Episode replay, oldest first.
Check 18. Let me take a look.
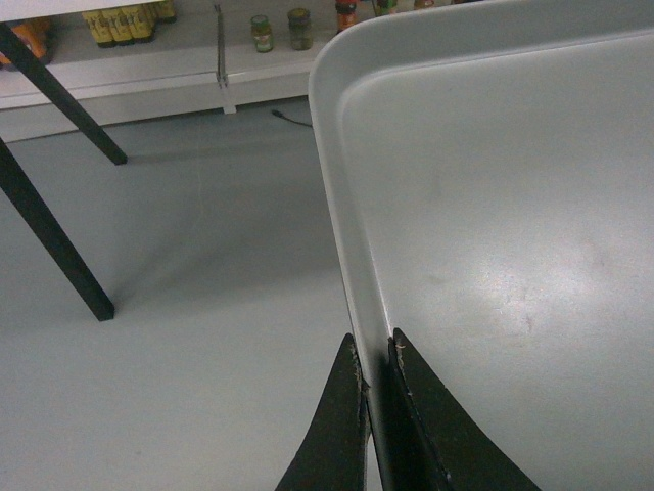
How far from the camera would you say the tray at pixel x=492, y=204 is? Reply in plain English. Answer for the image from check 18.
The range from the camera to the tray at pixel x=492, y=204 is 12.2 cm.
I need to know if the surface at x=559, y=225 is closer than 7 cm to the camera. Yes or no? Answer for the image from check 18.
no
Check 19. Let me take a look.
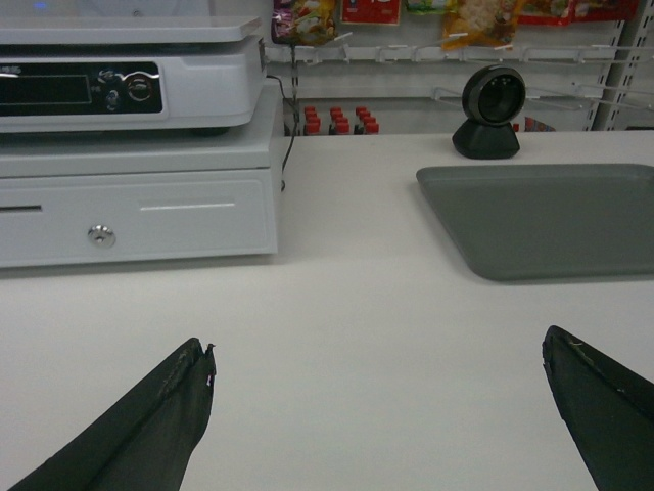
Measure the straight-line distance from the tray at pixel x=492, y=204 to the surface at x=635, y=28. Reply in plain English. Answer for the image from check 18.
The Euclidean distance from the tray at pixel x=492, y=204 to the surface at x=635, y=28 measures 10.5 cm.
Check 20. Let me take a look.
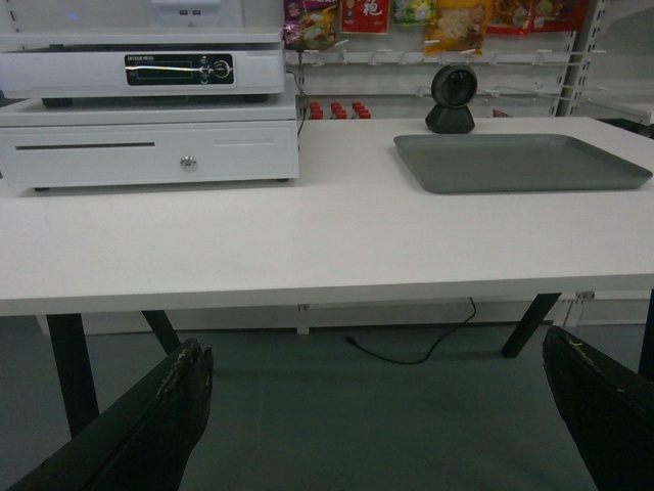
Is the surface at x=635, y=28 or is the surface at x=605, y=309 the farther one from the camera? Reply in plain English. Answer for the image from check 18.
Comparing the surface at x=635, y=28 with the surface at x=605, y=309, the object at greater depth is the surface at x=635, y=28.
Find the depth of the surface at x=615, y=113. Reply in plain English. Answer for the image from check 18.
Along the camera's viewing axis, the surface at x=615, y=113 is 13.7 cm out.
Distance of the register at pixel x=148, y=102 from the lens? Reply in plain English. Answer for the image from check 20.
The register at pixel x=148, y=102 lies at roughly 55.5 cm from the camera.
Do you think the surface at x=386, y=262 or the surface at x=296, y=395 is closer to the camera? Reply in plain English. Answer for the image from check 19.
In the comparison between the surface at x=386, y=262 and the surface at x=296, y=395, the closer to the camera is the surface at x=296, y=395.
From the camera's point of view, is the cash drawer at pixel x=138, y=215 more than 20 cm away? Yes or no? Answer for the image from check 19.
yes
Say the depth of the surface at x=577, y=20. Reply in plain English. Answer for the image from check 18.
As far as I can tell, the surface at x=577, y=20 is 15.8 cm from the camera.
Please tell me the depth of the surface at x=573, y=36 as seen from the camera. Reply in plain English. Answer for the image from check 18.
The surface at x=573, y=36 appears at a camera distance of 15.5 cm.
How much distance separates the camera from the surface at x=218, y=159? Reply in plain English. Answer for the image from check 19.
The camera sees the surface at x=218, y=159 at a depth of 33.1 cm.
